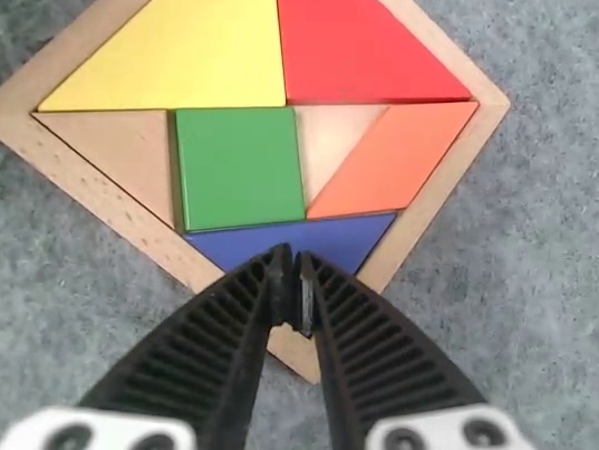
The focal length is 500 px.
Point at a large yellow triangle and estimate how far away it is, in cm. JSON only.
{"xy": [189, 38], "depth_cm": 15.2}
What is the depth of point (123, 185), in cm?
14.1
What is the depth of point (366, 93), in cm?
16.8
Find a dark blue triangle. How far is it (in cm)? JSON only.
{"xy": [300, 238], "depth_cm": 15.6}
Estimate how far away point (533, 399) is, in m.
0.184
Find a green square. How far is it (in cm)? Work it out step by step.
Position in the image: (238, 165)
Opposite edges: (179, 171), (299, 160)
Span in the image = √((299 - 179)² + (171 - 160)²) = 121 px
Physical span ≈ 3.6 cm
Depth = focal length × physical span / span in the image = 500 × 3.6 / 121 = 14.9 cm
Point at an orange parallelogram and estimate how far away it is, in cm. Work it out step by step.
Position in the image: (394, 153)
Opposite edges: (361, 136), (424, 184)
Span in the image = √((424 - 361)² + (184 - 136)²) = 79 px
Physical span ≈ 2.7 cm
Depth = focal length × physical span / span in the image = 500 × 2.7 / 79 = 17.1 cm
